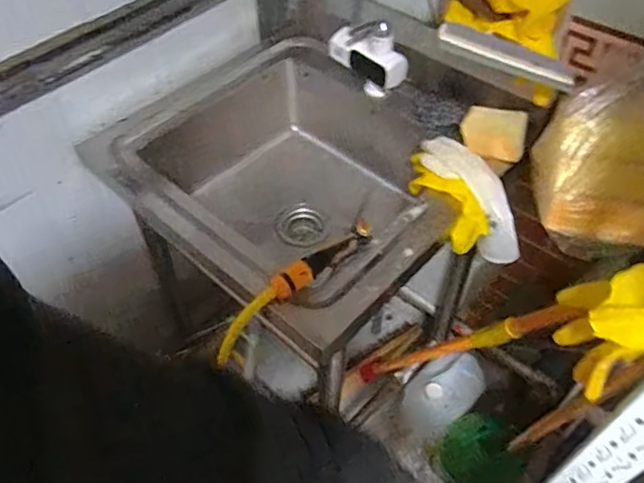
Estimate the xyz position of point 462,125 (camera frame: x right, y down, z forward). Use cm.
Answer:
(24.4, -20.1, 96.8)

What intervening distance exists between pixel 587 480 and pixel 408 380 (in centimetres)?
69.0

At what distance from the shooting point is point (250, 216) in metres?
1.294

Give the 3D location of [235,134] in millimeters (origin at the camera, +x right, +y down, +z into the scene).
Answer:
(-186, -230, 1183)

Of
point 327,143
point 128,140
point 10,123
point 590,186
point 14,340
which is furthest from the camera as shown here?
point 327,143

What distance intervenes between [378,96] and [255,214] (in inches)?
16.28

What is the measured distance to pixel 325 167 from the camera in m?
1.322

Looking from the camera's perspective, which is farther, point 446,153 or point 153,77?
point 153,77

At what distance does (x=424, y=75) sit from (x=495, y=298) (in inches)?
21.66

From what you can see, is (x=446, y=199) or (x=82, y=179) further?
(x=82, y=179)

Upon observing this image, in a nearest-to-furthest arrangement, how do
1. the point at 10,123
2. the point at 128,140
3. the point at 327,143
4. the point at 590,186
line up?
the point at 590,186 < the point at 10,123 < the point at 128,140 < the point at 327,143

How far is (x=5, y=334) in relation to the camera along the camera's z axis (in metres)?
0.185

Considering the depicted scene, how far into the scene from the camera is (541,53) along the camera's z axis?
2.586 ft

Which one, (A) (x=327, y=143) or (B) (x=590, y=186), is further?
(A) (x=327, y=143)

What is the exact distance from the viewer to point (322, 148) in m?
1.289

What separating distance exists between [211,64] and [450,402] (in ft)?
2.986

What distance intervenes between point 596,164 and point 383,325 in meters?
0.998

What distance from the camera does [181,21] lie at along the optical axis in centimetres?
104.5

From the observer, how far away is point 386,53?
3.314ft

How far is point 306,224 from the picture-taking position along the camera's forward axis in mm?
1178

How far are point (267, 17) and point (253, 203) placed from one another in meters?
0.413

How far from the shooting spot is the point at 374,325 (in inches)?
62.73

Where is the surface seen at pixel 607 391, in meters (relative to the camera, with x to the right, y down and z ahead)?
(0.286, 0.150, 0.561)
